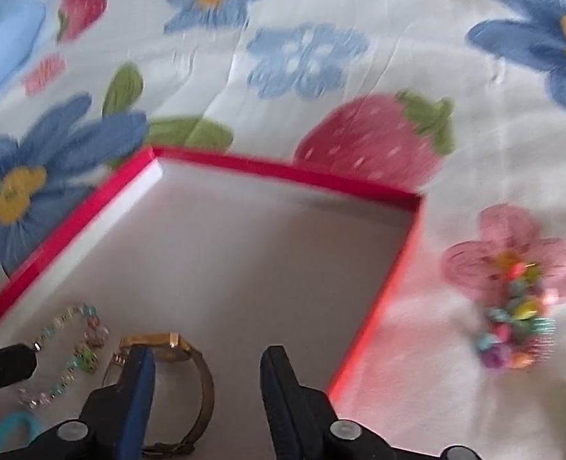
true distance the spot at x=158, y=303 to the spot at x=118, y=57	345 millimeters
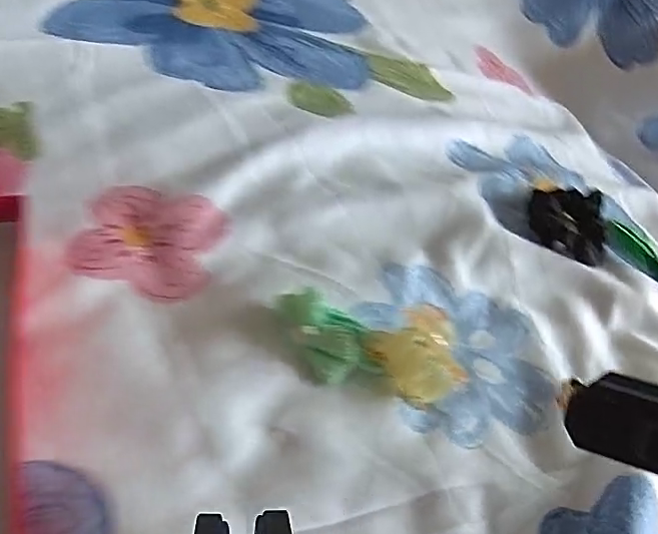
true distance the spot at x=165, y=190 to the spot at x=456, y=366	175 millimeters
